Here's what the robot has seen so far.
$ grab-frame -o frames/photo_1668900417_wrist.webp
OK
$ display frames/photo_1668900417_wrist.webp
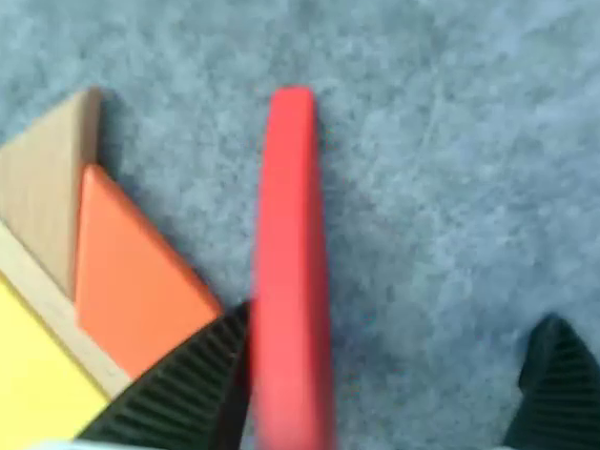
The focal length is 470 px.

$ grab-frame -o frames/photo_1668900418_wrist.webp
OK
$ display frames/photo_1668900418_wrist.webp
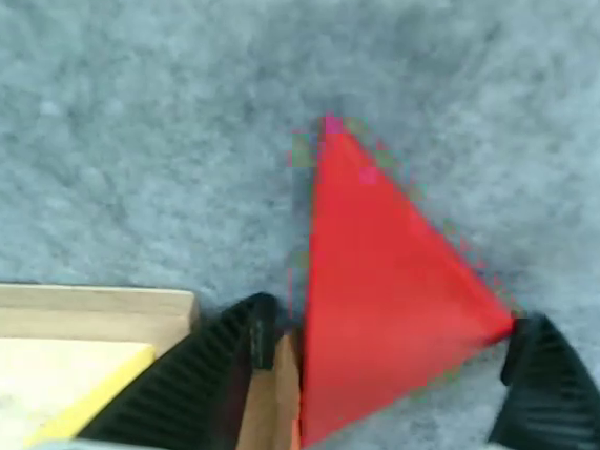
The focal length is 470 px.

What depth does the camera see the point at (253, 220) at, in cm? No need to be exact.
about 10 cm

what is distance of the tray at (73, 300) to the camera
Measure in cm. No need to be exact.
about 11 cm

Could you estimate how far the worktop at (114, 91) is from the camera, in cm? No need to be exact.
about 8 cm

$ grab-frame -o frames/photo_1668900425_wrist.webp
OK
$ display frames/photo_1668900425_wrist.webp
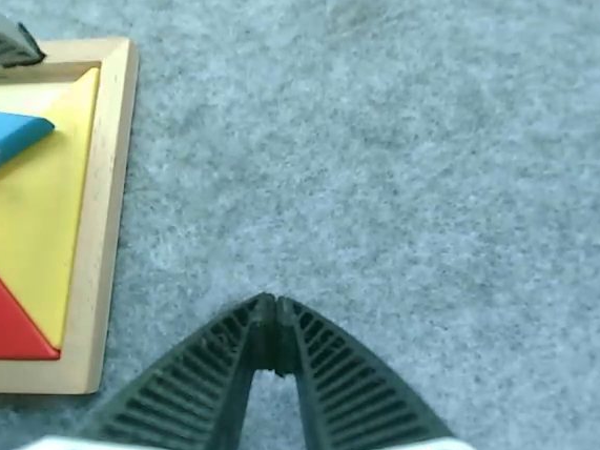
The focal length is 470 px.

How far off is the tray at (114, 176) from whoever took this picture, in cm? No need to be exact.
about 16 cm

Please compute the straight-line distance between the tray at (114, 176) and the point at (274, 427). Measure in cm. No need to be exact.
about 9 cm

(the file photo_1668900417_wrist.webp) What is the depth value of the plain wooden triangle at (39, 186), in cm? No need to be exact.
about 10 cm

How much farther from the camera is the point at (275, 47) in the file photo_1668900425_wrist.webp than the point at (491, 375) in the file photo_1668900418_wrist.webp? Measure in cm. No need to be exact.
4 cm

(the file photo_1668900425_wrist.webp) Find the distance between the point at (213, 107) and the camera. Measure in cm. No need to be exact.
about 16 cm

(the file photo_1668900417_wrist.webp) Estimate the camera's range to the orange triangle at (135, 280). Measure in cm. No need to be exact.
about 10 cm

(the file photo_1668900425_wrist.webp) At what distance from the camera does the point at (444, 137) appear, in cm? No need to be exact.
about 15 cm

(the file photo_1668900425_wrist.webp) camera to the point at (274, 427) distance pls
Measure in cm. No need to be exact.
about 14 cm

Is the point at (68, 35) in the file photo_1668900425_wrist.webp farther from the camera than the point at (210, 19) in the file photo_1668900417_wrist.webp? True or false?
true

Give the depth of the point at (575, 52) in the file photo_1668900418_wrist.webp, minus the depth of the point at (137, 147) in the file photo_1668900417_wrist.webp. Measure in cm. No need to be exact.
-2 cm

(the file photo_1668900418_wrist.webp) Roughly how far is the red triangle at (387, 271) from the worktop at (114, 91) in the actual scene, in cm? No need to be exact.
about 6 cm

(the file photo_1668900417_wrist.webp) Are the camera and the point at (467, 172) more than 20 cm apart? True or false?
false

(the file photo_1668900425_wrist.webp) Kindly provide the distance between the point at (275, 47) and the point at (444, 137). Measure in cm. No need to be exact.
about 7 cm

